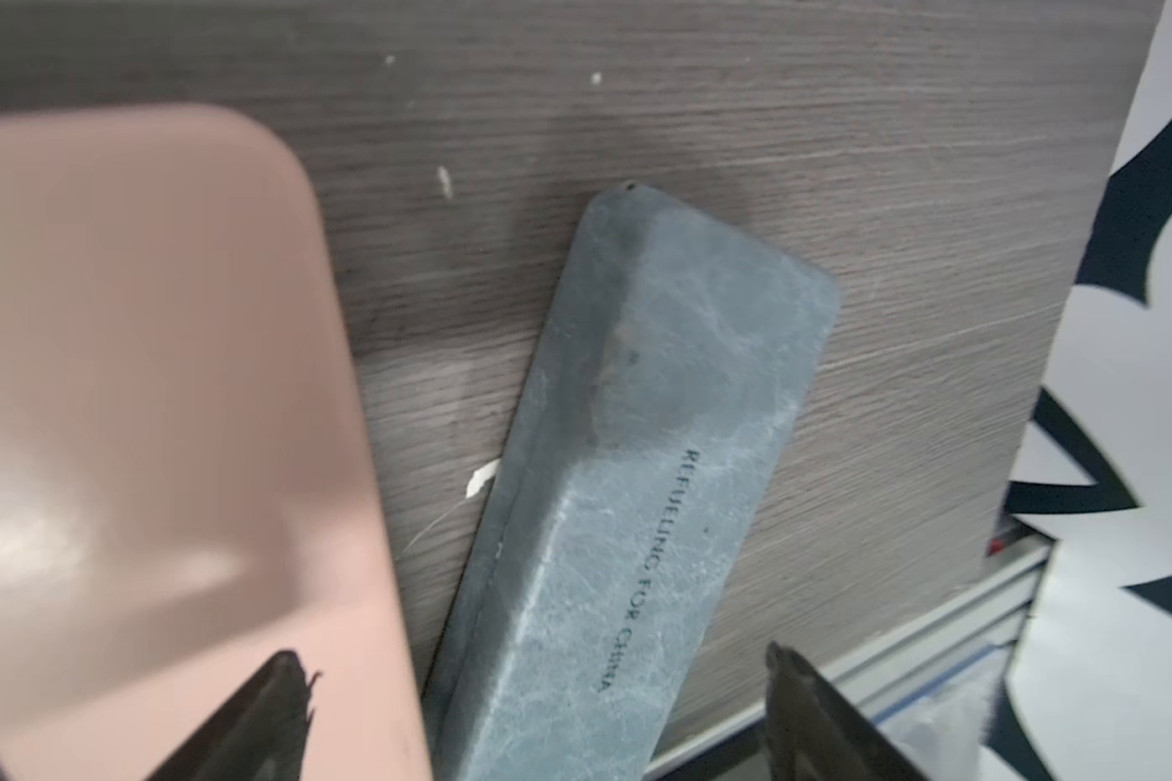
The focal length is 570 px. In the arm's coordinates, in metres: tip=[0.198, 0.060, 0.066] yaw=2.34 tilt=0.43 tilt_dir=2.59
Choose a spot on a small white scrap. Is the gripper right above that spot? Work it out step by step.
Small white scrap: at (485, 471)
Where the gripper would land: (465, 487)
Error right in the image ≈ 0.006 m
Error up in the image ≈ 0.003 m
Image right, in the arm's axes = (cos(yaw), sin(yaw)) = (cos(2.34), sin(2.34)) = (-0.696, 0.718)
Image up, in the arm's axes = (-sin(yaw), cos(yaw)) = (-0.718, -0.696)
Move = error right × image right + error up × image up = 0.006 × (-0.696, 0.718) + 0.003 × (-0.718, -0.696) = (-0.006, 0.002) m
Target = tip + move = (0.198, 0.060) + (-0.006, 0.002) = (0.192, 0.062) m
Length of the move = √((-0.006)² + 0.002²) = 0.006 m
Lined up (within 0.02 m)? 0.006 < 0.02, so yes
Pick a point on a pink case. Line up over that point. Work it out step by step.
Pink case: at (70, 423)
Where the gripper would land: (465, 487)
Error right in the image ≈ -0.061 m
Error up in the image ≈ 0.046 m
Image right, in the arm's axes = (cos(yaw), sin(yaw)) = (cos(2.34), sin(2.34)) = (-0.696, 0.718)
Image up, in the arm's axes = (-sin(yaw), cos(yaw)) = (-0.718, -0.696)
Move = error right × image right + error up × image up = -0.061 × (-0.696, 0.718) + 0.046 × (-0.718, -0.696) = (0.009, -0.076) m
Target = tip + move = (0.198, 0.060) + (0.009, -0.076) = (0.207, -0.016) m
Length of the move = √(0.009² + (-0.076)²) = 0.077 m
Lined up already (within 0.02 m)? 0.077 ≥ 0.02, so no
